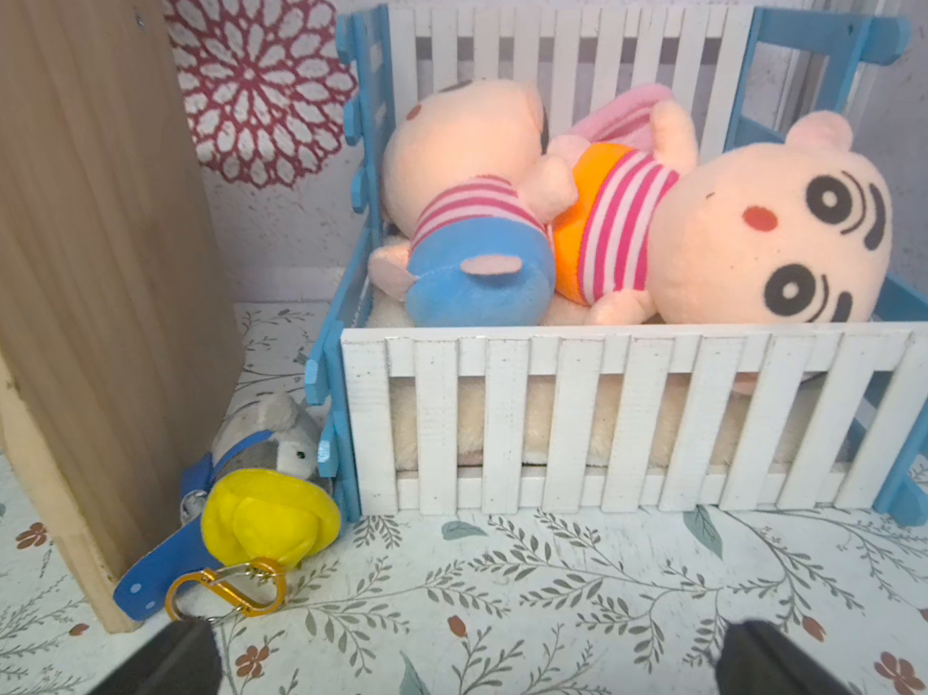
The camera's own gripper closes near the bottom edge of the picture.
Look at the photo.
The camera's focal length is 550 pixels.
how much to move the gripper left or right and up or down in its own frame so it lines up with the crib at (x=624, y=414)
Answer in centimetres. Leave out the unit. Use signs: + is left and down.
-7.1, 5.3
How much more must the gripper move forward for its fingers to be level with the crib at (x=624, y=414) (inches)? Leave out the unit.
6.0
